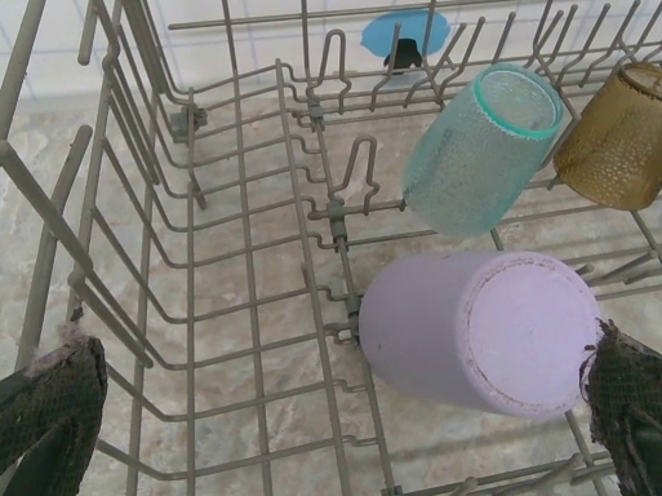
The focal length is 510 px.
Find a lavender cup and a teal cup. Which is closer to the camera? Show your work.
Lavender cup: at (485, 328), depth: about 18.3 cm
Teal cup: at (481, 150), depth: about 28.3 cm
Depths: 18.3 < 28.3
Answer: lavender cup
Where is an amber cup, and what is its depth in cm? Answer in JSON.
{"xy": [627, 134], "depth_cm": 31.6}
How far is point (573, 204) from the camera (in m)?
0.417
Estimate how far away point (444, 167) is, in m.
0.306
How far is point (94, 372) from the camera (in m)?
0.092
